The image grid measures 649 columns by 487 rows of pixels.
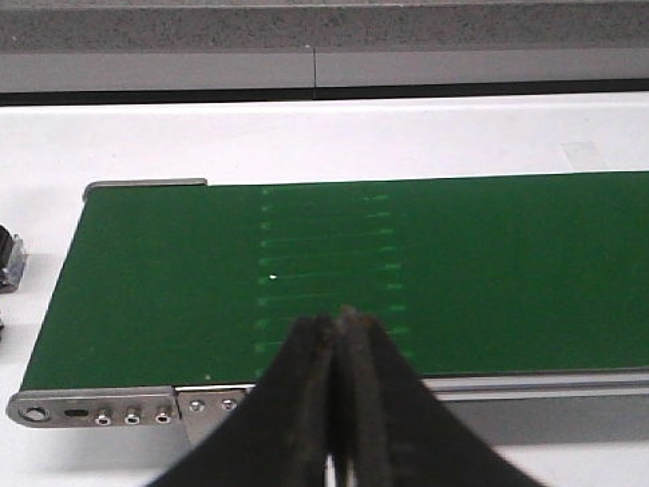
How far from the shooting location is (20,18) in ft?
1.797

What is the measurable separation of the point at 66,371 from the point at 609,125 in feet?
1.608

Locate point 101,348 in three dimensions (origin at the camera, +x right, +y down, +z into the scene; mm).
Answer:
(-115, 54, 344)

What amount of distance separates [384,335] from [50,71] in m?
0.577

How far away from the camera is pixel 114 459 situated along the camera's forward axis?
376 millimetres

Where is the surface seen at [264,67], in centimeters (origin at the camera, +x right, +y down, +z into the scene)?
(-5.5, -16.1, 59.4)

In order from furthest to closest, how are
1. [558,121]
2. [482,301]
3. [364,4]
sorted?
1. [558,121]
2. [364,4]
3. [482,301]

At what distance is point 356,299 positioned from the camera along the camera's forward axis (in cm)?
36.5

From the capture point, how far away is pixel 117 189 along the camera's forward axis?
0.428 meters

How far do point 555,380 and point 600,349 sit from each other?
0.097 feet

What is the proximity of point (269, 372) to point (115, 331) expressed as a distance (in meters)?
0.280

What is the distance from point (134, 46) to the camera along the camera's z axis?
0.571 metres

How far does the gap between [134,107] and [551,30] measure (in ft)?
1.258

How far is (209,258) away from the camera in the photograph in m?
0.387

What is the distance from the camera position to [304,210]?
414mm

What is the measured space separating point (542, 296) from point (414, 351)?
3.21 inches

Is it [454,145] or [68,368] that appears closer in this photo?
[68,368]

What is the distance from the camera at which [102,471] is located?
371mm

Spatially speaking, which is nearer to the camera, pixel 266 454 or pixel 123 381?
pixel 266 454

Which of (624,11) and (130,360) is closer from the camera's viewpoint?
(130,360)

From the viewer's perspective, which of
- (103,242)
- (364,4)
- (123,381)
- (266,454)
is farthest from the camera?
(364,4)

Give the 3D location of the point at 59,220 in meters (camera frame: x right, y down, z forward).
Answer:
(-0.203, -0.018, 0.508)

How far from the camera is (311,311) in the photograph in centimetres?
35.7
